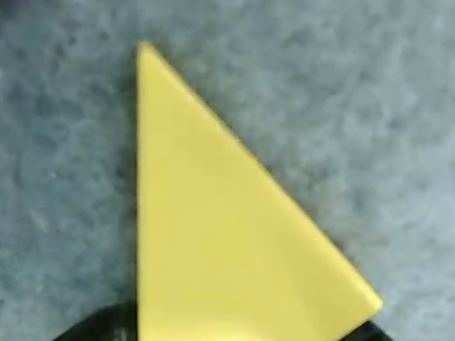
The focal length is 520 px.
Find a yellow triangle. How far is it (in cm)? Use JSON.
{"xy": [246, 293], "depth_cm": 10.4}
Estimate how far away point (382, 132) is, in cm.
10.0
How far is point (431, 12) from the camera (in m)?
0.09
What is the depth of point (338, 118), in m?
0.10
